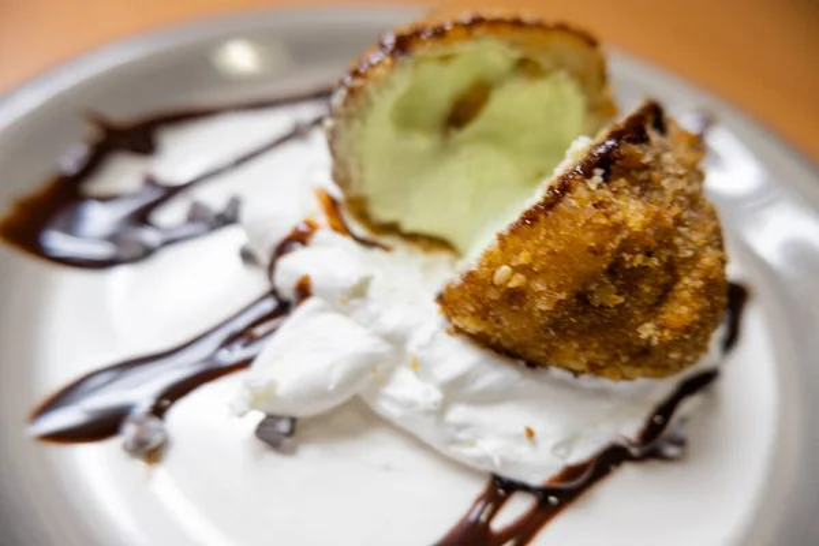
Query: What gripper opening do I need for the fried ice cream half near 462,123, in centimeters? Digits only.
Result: 6.9
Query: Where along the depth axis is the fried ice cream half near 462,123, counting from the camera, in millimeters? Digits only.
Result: 306
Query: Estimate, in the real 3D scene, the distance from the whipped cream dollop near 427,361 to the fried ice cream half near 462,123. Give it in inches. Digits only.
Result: 2.5
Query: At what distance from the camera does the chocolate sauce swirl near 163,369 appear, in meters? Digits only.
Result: 0.284
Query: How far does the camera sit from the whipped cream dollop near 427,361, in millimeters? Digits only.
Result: 276
